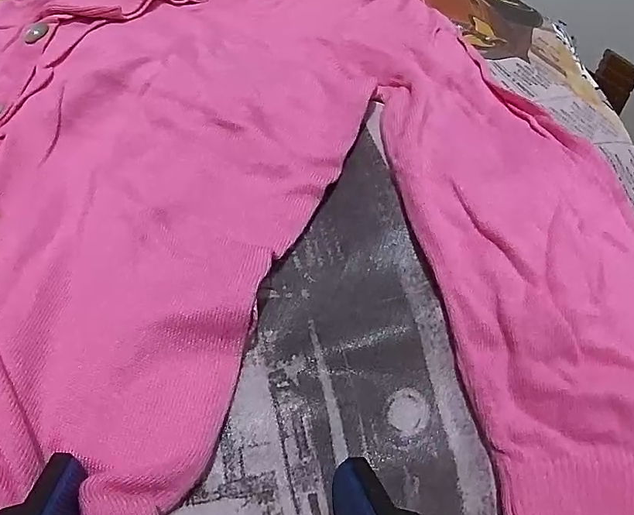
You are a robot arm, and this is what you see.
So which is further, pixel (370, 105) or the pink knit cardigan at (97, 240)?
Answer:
Pixel (370, 105).
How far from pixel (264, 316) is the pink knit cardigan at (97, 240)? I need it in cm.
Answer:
Around 5.7 centimeters.
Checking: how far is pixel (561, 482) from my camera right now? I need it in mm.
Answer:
Around 116 millimeters.
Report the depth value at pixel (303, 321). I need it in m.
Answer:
Around 0.141 meters.
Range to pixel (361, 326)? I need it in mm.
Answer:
Around 142 millimeters.
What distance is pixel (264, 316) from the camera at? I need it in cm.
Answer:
Around 14.1 centimeters.
